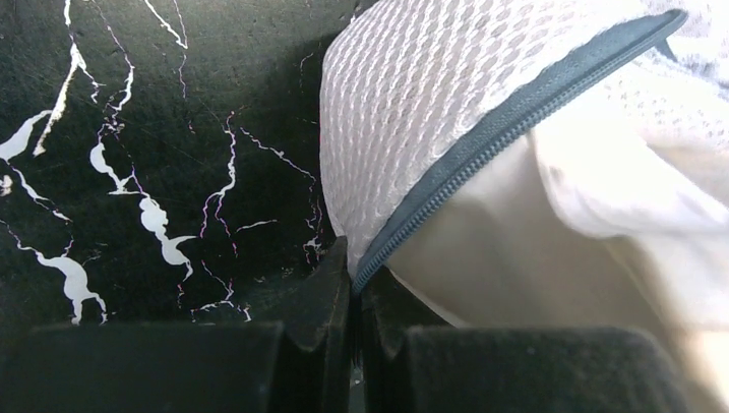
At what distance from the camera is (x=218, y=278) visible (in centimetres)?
17.6

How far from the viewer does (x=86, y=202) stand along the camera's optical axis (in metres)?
0.147

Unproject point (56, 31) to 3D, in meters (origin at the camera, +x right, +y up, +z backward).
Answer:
(-0.093, 0.053, -0.130)

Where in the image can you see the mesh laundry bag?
(427, 80)

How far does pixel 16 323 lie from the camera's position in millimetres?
149

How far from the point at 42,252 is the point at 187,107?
0.069 meters

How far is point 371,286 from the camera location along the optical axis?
0.332 ft

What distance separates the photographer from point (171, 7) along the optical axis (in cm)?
14.1

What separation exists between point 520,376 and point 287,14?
0.155m

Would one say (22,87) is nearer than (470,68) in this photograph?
No

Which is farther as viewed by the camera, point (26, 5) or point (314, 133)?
point (314, 133)

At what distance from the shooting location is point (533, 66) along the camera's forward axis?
81mm

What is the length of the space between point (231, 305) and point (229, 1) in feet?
0.381

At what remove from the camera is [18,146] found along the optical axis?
134 millimetres

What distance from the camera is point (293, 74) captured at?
165mm

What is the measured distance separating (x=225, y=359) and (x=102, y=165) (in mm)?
140

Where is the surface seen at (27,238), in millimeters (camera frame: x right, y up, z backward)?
(-111, -11, -143)

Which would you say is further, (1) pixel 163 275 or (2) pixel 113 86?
(1) pixel 163 275
